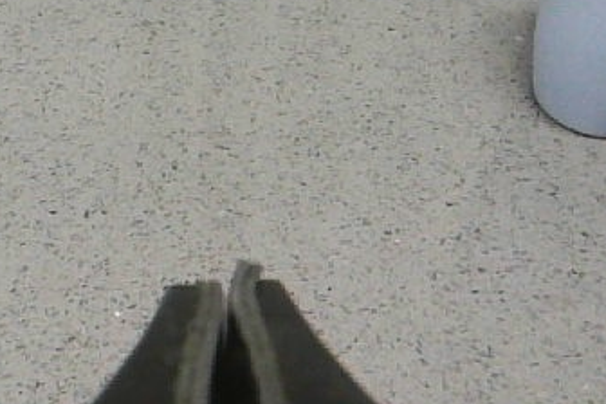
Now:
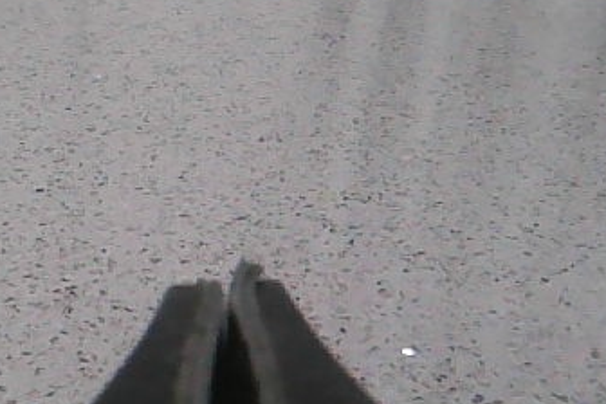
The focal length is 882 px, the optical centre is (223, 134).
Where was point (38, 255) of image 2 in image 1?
out of view
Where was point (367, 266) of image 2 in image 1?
hidden
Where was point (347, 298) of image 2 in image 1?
out of view
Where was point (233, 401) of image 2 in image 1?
on the gripper
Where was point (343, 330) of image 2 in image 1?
out of view
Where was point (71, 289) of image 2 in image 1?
out of view
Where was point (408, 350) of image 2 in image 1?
out of view
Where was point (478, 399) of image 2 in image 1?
out of view
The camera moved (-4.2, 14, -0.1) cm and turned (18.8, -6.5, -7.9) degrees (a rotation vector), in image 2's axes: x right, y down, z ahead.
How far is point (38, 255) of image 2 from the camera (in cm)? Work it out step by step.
Match in image 1: out of view, so can't triangulate
Depth by eye ≈ 26.0 cm
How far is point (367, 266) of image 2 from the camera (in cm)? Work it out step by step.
Match in image 1: hidden, so can't triangulate
Depth by eye ≈ 26.5 cm
